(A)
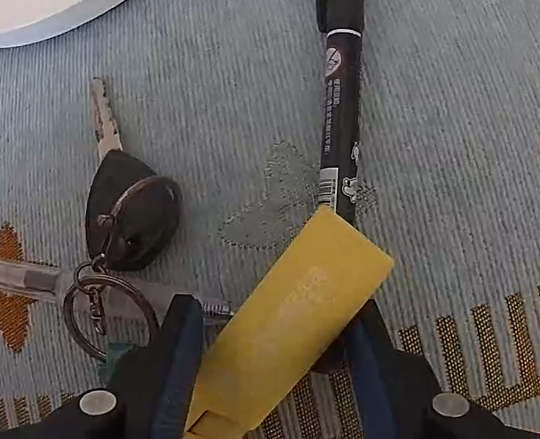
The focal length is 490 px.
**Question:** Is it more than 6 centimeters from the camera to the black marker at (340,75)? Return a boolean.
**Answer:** True

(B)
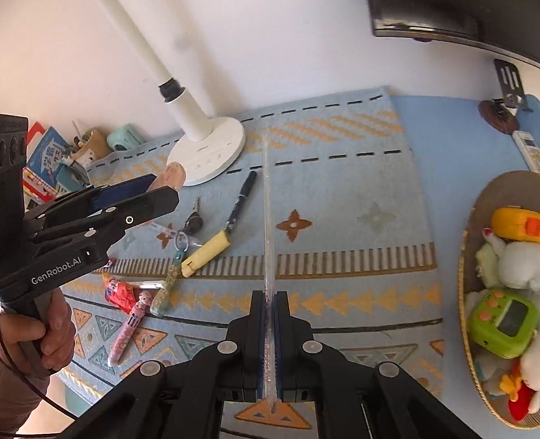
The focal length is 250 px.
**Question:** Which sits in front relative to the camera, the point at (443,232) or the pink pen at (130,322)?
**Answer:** The point at (443,232) is closest.

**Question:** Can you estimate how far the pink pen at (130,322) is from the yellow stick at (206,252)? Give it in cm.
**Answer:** The distance is about 15.6 centimeters.

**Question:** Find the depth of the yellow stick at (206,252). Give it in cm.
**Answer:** It's roughly 29.7 centimeters from the lens.

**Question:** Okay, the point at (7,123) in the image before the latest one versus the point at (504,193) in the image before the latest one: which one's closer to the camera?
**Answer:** The point at (504,193) in the image before the latest one is nearer the lens.

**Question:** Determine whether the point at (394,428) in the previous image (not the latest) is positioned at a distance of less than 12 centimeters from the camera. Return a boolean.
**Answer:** True

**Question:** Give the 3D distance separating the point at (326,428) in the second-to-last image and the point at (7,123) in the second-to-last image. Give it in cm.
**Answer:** ~14.9 centimeters

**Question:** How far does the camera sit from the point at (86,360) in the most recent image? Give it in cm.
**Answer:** It's about 29.7 centimeters away.

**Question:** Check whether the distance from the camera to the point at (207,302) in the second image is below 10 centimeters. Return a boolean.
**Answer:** False

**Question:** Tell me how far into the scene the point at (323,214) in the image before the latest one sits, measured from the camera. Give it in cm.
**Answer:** I'd say 10.9 centimeters.

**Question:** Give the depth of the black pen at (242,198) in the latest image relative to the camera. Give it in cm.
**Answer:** Its depth is about 33.8 centimeters.

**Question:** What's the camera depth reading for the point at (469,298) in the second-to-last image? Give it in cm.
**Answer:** Roughly 12.4 centimeters from the viewpoint.

